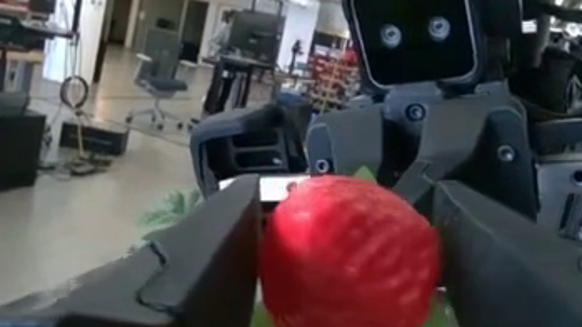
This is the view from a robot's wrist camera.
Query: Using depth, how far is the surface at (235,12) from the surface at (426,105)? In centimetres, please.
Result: 548.3 cm.
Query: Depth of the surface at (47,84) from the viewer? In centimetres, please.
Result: 443.8 cm.
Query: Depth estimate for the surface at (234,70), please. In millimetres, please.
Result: 5543 mm.
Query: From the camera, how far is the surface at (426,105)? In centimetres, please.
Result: 20.0 cm.
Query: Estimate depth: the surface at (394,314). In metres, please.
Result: 0.096 m.
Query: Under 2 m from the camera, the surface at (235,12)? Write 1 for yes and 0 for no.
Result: 0
